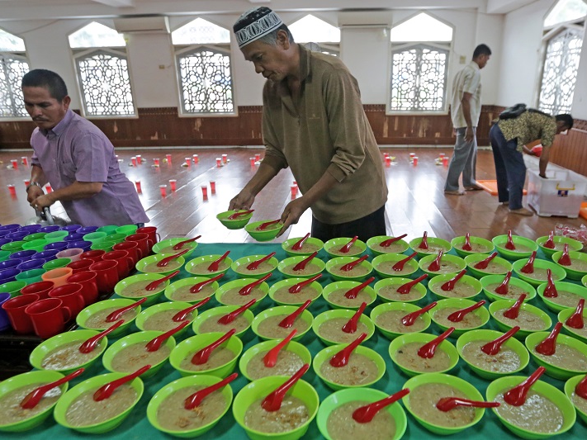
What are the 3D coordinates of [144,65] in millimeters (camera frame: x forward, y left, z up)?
(7792, 2953, 3056)

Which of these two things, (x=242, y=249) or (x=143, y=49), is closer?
(x=242, y=249)

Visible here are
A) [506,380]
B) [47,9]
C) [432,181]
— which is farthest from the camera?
[47,9]

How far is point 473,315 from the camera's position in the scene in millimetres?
1029

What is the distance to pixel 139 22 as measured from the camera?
7.34 meters

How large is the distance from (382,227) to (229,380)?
1.13m

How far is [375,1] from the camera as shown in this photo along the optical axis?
6.76 meters

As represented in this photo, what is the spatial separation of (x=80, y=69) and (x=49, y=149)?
7255 mm

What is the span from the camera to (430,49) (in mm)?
7170

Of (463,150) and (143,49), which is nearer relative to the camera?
(463,150)

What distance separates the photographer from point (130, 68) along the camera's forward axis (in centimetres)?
785

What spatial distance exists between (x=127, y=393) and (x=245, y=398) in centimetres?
26

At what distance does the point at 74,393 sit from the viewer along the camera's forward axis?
811mm

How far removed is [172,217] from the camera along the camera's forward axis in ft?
13.2

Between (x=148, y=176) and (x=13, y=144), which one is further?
(x=13, y=144)

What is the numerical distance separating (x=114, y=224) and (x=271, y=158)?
952 mm

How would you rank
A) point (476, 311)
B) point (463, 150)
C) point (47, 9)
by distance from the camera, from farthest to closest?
point (47, 9)
point (463, 150)
point (476, 311)

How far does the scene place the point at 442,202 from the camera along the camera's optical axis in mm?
4202

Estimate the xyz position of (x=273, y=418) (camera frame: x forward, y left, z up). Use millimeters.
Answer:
(748, 37, -381)

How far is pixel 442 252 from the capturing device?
4.54ft

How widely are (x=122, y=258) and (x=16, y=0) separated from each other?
8.46 meters

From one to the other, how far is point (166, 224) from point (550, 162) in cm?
496

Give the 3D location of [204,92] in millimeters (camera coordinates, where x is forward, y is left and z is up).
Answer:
(7996, 1813, 2609)
